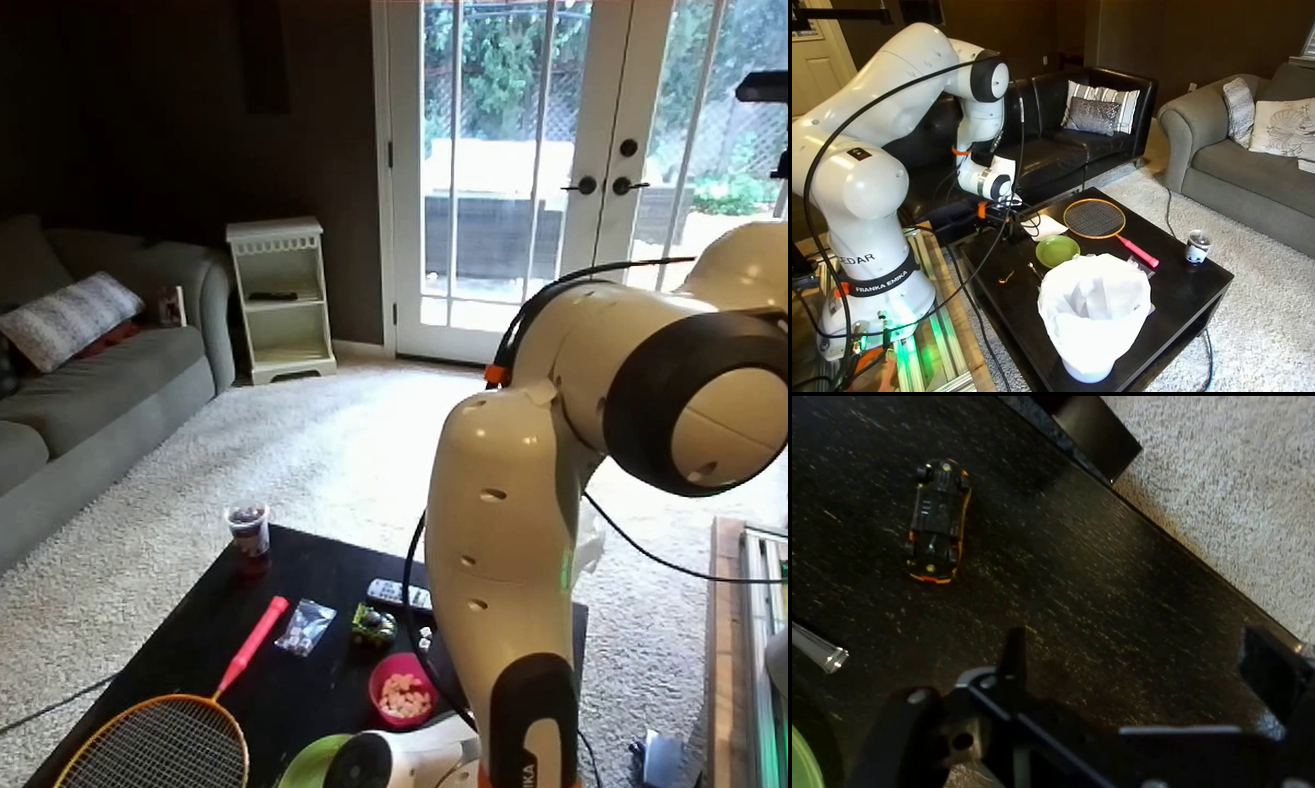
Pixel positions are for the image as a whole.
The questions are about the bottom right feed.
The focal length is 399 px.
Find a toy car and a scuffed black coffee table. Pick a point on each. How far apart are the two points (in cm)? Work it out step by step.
Toy car: at (939, 521), depth ≈ 23.5 cm
Scuffed black coffee table: at (1078, 576), depth ≈ 27.1 cm
Gap across the image ≈ 8.9 cm
Depth gap = 27.1 - 23.5 = 3.6 cm
Total distance = sqrt(gap across the image^2 + depth gap^2) = sqrt(8.9^2 + 3.6^2) = 9.6 cm
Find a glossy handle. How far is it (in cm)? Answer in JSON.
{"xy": [795, 634], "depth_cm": 24.1}
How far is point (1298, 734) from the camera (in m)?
0.085
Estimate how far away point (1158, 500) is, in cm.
71.1
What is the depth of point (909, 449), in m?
0.247
